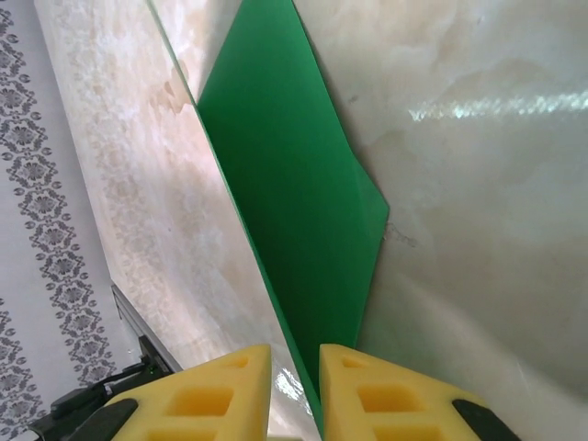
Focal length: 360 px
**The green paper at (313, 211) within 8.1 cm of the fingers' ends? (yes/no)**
yes

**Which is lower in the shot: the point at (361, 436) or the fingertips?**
the point at (361, 436)

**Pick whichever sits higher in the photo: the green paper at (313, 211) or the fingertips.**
the green paper at (313, 211)

